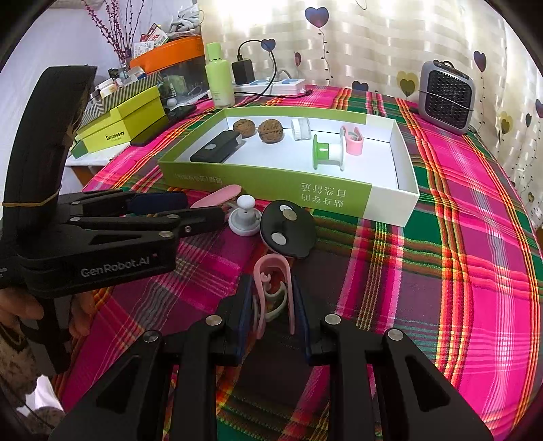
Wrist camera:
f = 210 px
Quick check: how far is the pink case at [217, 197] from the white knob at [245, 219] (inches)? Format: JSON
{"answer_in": 1.2}
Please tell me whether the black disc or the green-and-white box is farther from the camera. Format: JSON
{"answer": "green-and-white box"}
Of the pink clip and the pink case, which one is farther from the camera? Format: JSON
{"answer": "pink case"}
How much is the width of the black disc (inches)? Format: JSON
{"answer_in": 1.5}
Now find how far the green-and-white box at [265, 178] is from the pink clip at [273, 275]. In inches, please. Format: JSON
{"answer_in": 2.9}
